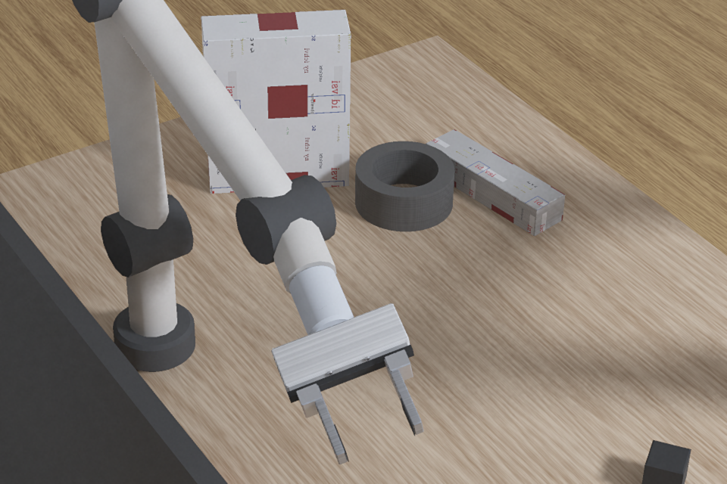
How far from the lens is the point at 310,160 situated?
201.7 cm

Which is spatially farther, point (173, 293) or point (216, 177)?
point (216, 177)

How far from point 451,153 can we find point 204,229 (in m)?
0.302

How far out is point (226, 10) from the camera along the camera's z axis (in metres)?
3.974

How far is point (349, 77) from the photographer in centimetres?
195.6

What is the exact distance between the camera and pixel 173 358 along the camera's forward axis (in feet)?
5.810

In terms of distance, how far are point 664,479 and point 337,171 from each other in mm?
591

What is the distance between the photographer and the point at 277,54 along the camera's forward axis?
1928mm

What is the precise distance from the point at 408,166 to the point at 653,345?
382mm

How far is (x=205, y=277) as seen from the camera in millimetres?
1903

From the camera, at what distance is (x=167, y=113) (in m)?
3.627

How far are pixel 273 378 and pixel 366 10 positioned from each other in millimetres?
2313

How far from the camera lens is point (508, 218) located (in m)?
1.994

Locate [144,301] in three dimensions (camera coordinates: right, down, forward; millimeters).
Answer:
(-217, 59, 1741)

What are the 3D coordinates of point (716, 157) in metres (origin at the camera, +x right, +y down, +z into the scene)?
(0.708, -0.170, 3.526)

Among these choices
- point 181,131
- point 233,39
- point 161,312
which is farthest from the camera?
point 181,131

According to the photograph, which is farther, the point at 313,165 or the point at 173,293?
the point at 313,165
